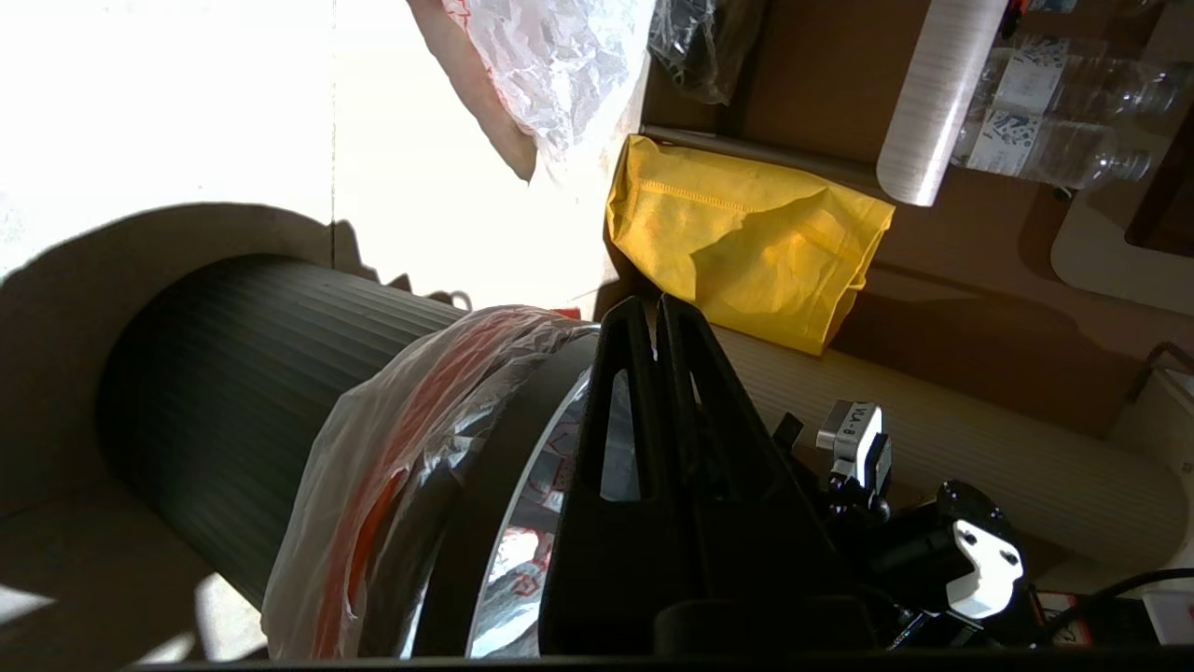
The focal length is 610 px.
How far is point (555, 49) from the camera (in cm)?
42.7
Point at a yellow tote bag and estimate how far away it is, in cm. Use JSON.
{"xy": [748, 236], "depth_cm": 76.0}
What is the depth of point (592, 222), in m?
0.811
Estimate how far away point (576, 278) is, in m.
0.822
